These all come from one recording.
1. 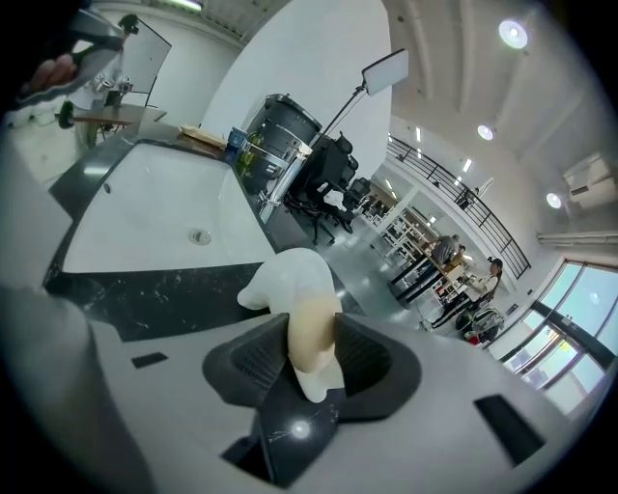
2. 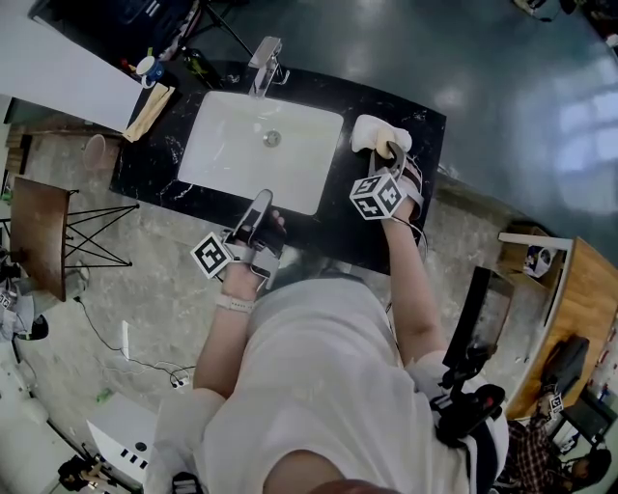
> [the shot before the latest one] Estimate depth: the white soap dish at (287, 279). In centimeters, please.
13.5cm
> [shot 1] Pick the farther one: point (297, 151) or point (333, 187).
Point (333, 187)
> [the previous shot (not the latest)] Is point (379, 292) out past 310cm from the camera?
No
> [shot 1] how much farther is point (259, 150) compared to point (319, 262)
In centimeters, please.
11.5cm
